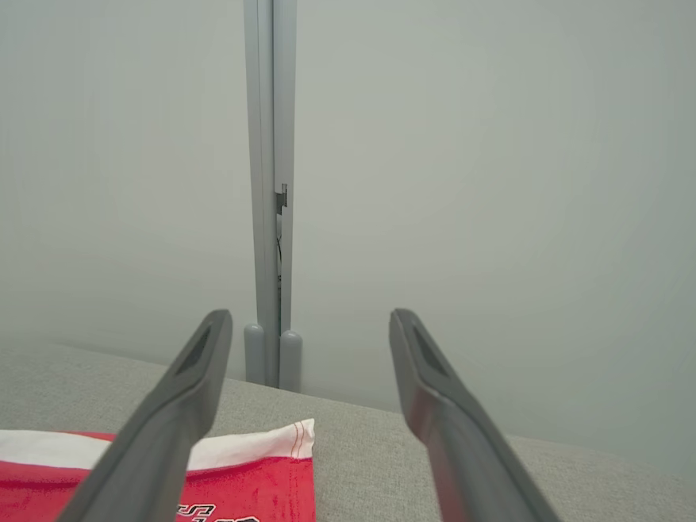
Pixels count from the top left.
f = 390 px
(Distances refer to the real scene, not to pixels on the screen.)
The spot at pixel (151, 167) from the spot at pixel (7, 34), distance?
30.3 cm
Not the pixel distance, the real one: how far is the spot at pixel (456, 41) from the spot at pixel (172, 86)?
38.6 cm
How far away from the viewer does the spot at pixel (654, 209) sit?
52.0 cm
